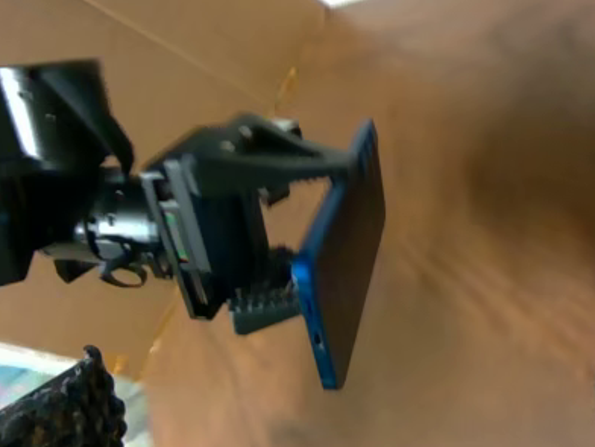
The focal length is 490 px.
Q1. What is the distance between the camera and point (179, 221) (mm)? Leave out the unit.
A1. 254

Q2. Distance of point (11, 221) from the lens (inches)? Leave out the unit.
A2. 11.4

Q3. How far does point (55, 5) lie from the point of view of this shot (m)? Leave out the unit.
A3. 0.779

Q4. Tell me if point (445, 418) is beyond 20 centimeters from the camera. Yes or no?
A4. yes

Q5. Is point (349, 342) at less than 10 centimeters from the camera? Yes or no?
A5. no

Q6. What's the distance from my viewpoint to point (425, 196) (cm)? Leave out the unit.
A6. 46.4

